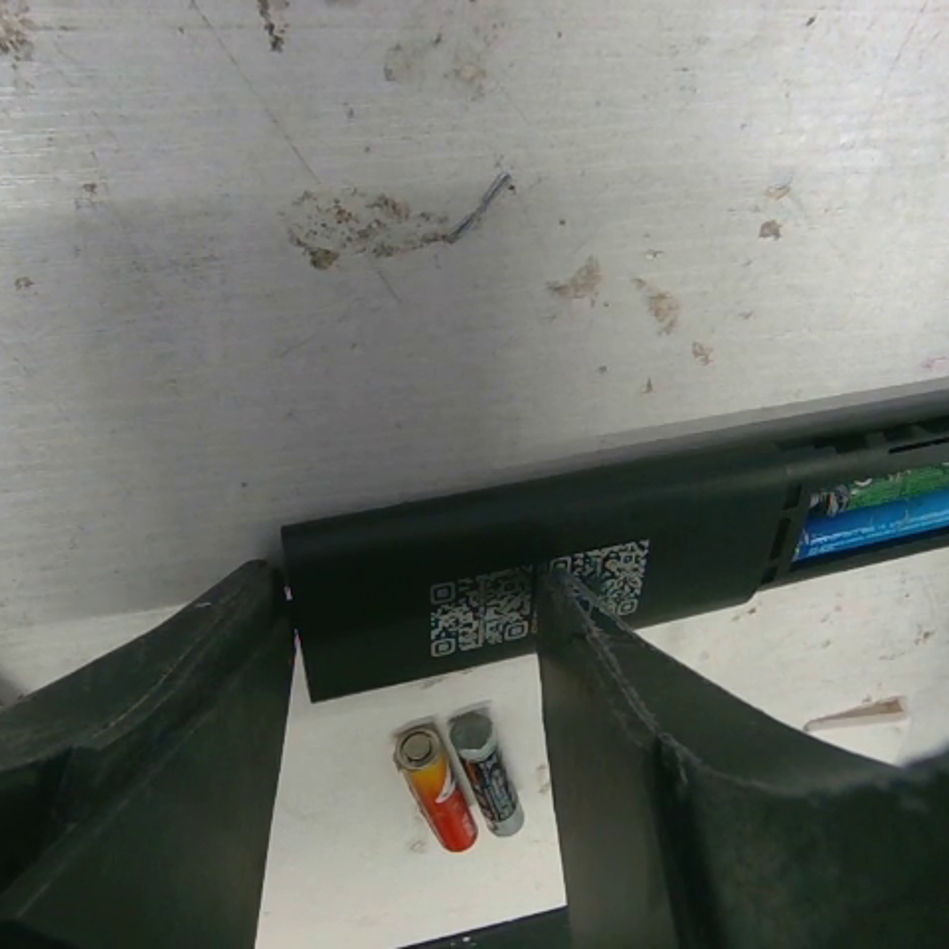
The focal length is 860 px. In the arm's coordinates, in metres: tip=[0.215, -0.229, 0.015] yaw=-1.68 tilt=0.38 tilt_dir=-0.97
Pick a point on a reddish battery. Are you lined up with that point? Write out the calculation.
Reddish battery: pixel (424, 762)
Spot straight below the gripper: (410, 582)
Offset right in the picture: about 0.003 m
Offset up in the picture: about -0.057 m
Picture right, in the arm's axes = (cos(yaw), sin(yaw)) = (cos(-1.68), sin(-1.68)) = (-0.109, -0.994)
Picture up, in the arm's axes = (-sin(yaw), cos(yaw)) = (0.994, -0.109)
Move = offset right * picture right + offset up * picture up = 0.003 * (-0.109, -0.994) + (-0.057) * (0.994, -0.109) = (-0.057, 0.003) m
Goal = tip + move = (0.215, -0.229) + (-0.057, 0.003) = (0.158, -0.226) m
Length of the move = sqrt((-0.057)^2 + 0.003^2) = 0.057 m
Lined up (within 0.02 m)? 0.057 >= 0.02, so no
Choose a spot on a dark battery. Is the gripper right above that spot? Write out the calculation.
Dark battery: pixel (471, 722)
Spot straight below the gripper: (410, 582)
Offset right in the picture: about 0.015 m
Offset up in the picture: about -0.055 m
Picture right, in the arm's axes = (cos(yaw), sin(yaw)) = (cos(-1.68), sin(-1.68)) = (-0.109, -0.994)
Picture up, in the arm's axes = (-sin(yaw), cos(yaw)) = (0.994, -0.109)
Move = offset right * picture right + offset up * picture up = 0.015 * (-0.109, -0.994) + (-0.055) * (0.994, -0.109) = (-0.056, -0.009) m
Goal = tip + move = (0.215, -0.229) + (-0.056, -0.009) = (0.159, -0.238) m
Length of the move = sqrt((-0.056)^2 + (-0.009)^2) = 0.057 m
Lined up (within 0.02 m)? 0.057 >= 0.02, so no
